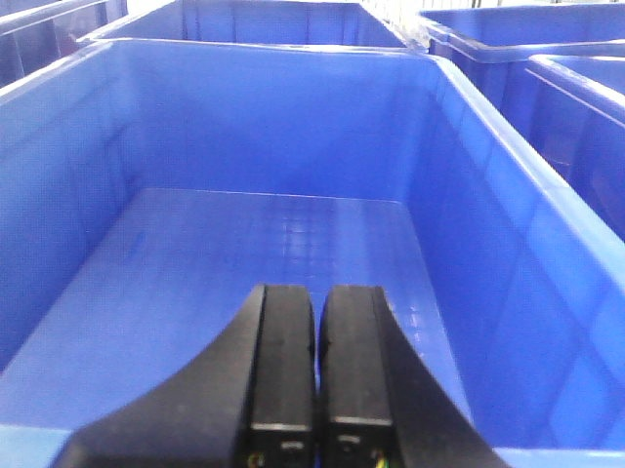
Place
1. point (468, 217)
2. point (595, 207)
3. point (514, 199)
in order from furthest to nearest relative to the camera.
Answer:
point (595, 207) > point (468, 217) > point (514, 199)

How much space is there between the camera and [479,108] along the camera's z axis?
33.2 cm

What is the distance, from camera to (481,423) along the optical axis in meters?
0.283

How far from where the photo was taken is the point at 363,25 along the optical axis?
85.7 cm

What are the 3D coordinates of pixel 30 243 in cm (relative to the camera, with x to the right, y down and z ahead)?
(-18.9, 2.3, 33.8)

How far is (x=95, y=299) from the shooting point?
0.374m

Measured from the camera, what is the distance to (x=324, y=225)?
1.563 feet

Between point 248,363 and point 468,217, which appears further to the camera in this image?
point 468,217

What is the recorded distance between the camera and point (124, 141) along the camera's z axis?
0.475m

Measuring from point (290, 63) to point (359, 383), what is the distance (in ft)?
1.382

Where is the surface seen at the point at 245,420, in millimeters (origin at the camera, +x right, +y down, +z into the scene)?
(-8, 30, 69)

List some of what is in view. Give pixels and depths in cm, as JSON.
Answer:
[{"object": "blue crate", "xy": [507, 235], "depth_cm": 26.6}]

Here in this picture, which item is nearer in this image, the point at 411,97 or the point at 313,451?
the point at 313,451

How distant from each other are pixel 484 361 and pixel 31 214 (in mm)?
312

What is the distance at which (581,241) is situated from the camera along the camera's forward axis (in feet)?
0.648

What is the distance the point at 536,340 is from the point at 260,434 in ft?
0.645

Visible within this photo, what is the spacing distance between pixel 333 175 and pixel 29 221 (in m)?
0.288

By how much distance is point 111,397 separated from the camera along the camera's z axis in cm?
29.9
